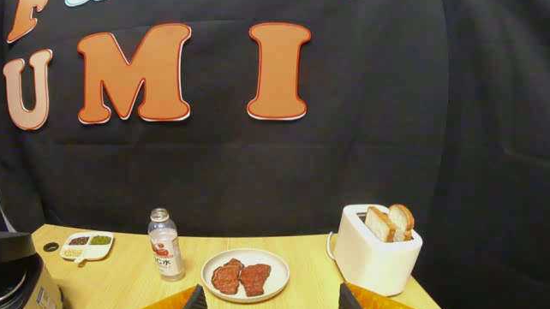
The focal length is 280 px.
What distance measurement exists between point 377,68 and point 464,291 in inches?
30.61

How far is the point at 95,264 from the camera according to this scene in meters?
0.53

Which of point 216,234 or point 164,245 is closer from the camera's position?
point 164,245

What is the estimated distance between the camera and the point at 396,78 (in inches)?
26.87

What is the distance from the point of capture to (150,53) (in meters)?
0.61

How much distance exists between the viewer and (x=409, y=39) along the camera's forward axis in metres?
0.66

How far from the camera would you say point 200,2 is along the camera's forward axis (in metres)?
0.59

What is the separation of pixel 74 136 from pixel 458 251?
1192 millimetres

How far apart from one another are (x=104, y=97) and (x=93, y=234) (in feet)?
1.48

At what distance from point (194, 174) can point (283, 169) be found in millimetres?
236

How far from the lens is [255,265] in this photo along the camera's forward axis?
1.851ft

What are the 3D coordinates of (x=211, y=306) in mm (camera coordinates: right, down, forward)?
(-123, 331, 442)

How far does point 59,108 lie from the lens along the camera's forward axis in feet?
2.02

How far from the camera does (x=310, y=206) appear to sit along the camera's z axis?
75.3cm

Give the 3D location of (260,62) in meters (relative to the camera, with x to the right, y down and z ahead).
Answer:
(-0.036, -0.259, 0.648)

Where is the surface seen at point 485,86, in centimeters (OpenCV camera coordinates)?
(57.5, -21.9, 56.7)

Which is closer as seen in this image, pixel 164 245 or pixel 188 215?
pixel 164 245

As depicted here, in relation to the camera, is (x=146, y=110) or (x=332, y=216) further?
(x=332, y=216)

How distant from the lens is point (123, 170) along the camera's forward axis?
68.9 cm

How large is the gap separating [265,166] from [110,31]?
61.3 cm

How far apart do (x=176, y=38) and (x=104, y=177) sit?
1.587 feet
